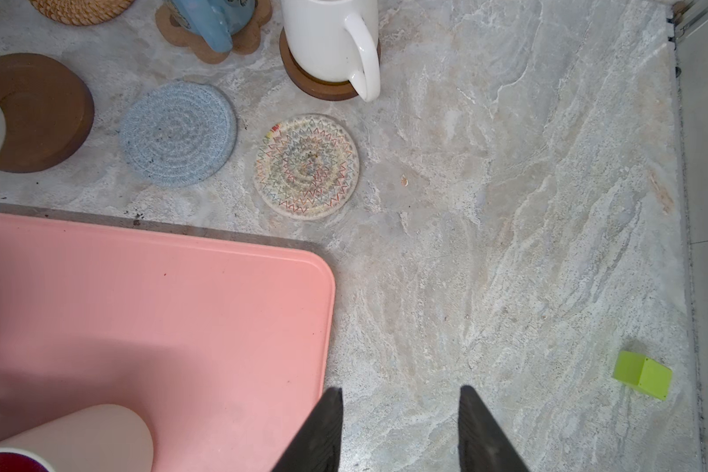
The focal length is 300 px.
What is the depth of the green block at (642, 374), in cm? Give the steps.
Real size ≈ 3.3 cm
Endpoints: (636, 390), (650, 358)
Size in the image = √((650 − 636)² + (390 − 358)²) = 35 px
Distance from the camera = focal length × real size ÷ size in the image = 300 × 3.3 ÷ 35 = 28.3 cm
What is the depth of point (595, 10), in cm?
39.8
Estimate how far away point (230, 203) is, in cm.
29.5
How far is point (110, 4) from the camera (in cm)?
31.1
